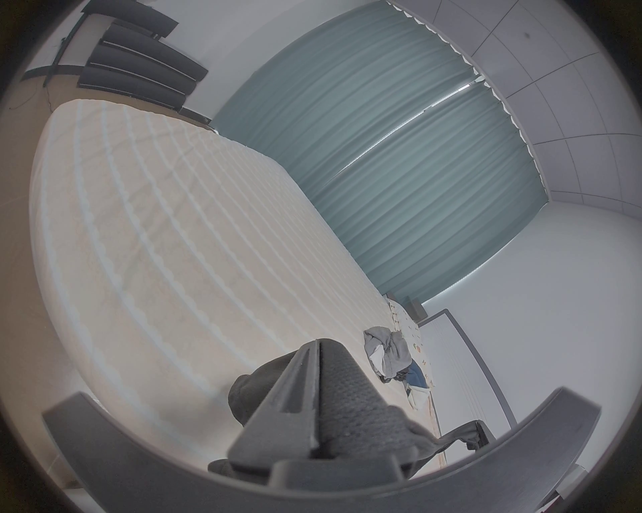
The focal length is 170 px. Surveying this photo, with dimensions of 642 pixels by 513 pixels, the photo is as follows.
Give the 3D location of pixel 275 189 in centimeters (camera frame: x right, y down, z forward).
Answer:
(-23.1, -34.7, 84.6)

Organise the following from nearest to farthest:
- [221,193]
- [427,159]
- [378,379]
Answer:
[221,193] → [378,379] → [427,159]

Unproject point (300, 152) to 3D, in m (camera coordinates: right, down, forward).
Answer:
(-0.196, -1.028, 1.549)

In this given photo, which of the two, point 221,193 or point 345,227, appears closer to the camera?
point 221,193

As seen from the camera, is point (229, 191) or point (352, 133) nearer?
point (229, 191)

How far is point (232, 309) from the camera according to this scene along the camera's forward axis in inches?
11.10

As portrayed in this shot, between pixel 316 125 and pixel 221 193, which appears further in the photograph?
pixel 316 125

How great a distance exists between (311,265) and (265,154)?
155.3 centimetres

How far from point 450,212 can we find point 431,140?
730 mm

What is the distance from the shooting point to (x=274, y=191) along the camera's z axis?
2.656ft

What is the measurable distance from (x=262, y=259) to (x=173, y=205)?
0.243 meters

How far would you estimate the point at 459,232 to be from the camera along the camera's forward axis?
147.5cm

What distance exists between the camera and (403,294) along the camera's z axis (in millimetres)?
1795

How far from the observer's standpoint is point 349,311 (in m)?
0.705

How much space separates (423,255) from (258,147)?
6.779ft

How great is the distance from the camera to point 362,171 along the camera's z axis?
150.7cm

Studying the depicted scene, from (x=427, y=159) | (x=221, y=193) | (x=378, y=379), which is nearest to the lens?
(x=221, y=193)

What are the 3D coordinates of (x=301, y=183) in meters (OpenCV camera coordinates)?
(-0.184, -0.727, 1.639)

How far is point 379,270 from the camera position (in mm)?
1761

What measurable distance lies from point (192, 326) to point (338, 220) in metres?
1.595

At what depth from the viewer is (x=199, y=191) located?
36.5 cm

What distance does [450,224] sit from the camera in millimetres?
1472

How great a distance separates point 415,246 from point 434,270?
1.142ft
